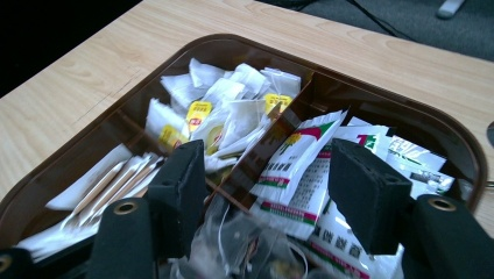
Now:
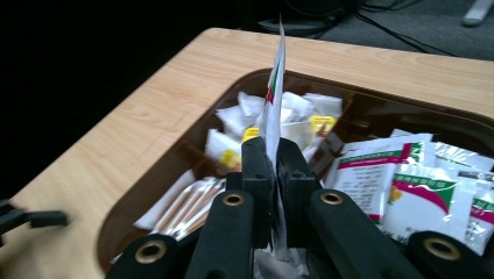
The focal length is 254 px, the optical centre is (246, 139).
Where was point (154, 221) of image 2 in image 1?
[75, 200]
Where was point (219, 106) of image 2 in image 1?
[163, 73]
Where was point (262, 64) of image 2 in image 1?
[225, 30]
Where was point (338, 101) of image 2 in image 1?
[297, 80]
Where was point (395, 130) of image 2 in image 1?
[353, 119]
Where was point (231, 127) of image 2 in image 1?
[176, 98]
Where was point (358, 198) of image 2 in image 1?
[299, 192]
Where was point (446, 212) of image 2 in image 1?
hidden
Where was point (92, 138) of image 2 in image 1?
[19, 97]
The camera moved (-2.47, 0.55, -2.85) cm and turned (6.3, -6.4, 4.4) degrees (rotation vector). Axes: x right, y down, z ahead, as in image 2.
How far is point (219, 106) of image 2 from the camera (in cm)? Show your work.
Same point in image 1: (163, 73)
Lens distortion: small
Corrected for the turn = (163, 73) rotated by (-6.3, 6.4, -4.4) degrees = (191, 109)
Disparity in x = 191 - 219 = -28 px
Pixels from centre = 191 - 246 = -55 px
Depth = (focal length * move right - pixels from centre * move ahead) / disparity = (254 * (-2.47) - (-55) * (-2.85)) / (-28) = (-627.38 - 156.75) / (-28) = -784.13 / (-28) = 28.0 cm
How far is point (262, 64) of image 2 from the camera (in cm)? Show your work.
Same point in image 1: (225, 30)
Lens distortion: small
Corrected for the turn = (225, 30) rotated by (-6.3, 6.4, -4.4) degrees = (247, 63)
Disparity in x = 247 - 262 = -15 px
Pixels from centre = 247 - 246 = 1 px
Depth = (focal length * move right - pixels from centre * move ahead) / disparity = (254 * (-2.47) - 1 * (-2.85)) / (-15) = (-627.38 - (-2.85)) / (-15) = -624.53 / (-15) = 41.6 cm
